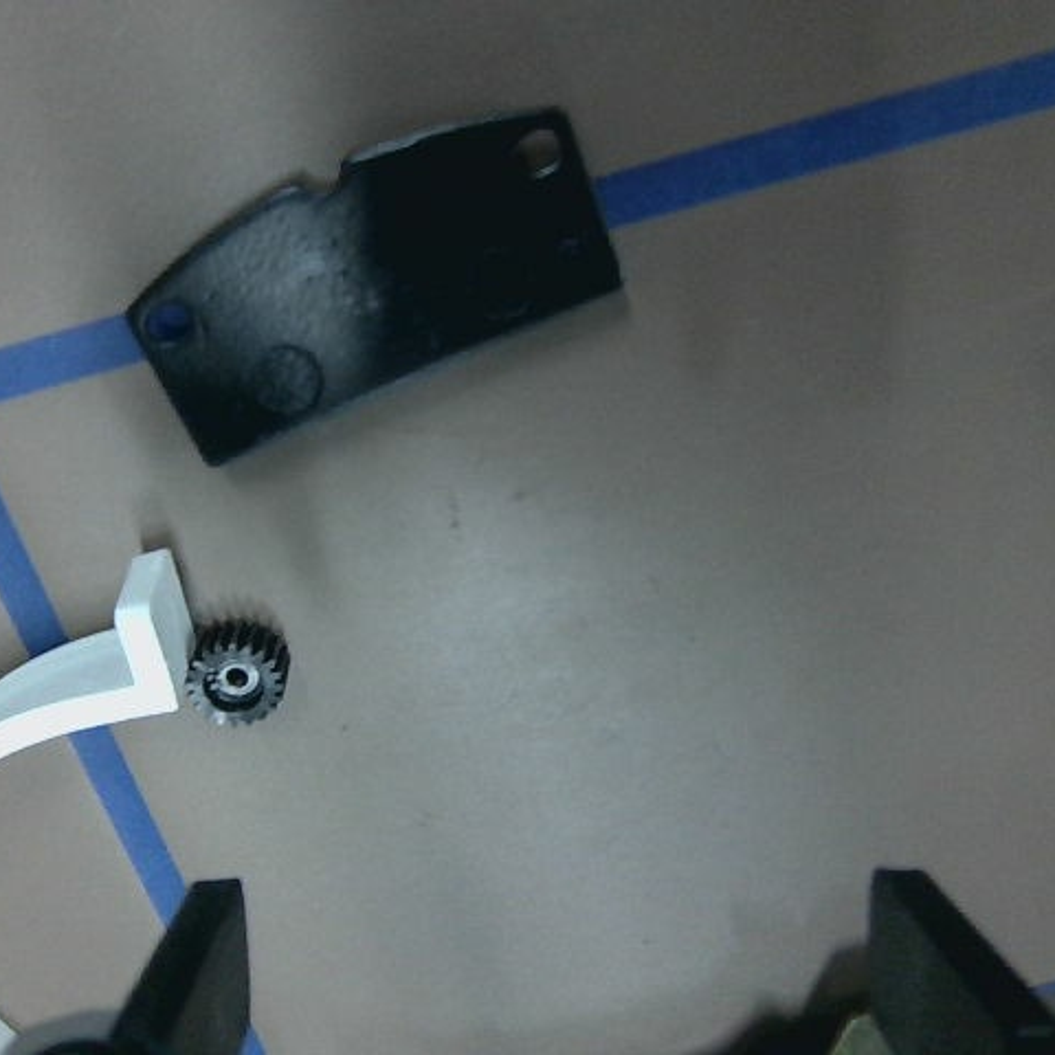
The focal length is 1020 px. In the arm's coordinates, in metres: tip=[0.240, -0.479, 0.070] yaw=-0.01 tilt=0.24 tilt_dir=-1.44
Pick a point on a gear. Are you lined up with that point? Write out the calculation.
Gear: at (238, 669)
Spot straight below the gripper: (513, 661)
Offset right in the picture ≈ -0.061 m
Offset up in the picture ≈ 0.005 m
Picture right, in the arm's axes = (cos(yaw), sin(yaw)) = (cos(-0.01), sin(-0.01)) = (1.000, -0.010)
Picture up, in the arm's axes = (-sin(yaw), cos(yaw)) = (0.010, 1.000)
Move = offset right × picture right + offset up × picture up = -0.061 × (1.000, -0.010) + 0.005 × (0.010, 1.000) = (-0.061, 0.006) m
New position = tip + move = (0.240, -0.479) + (-0.061, 0.006) = (0.179, -0.473) m
Distance to move = √((-0.061)² + 0.006²) = 0.061 m
Lined up (within 0.02 m)? 0.061 ≥ 0.02, so no
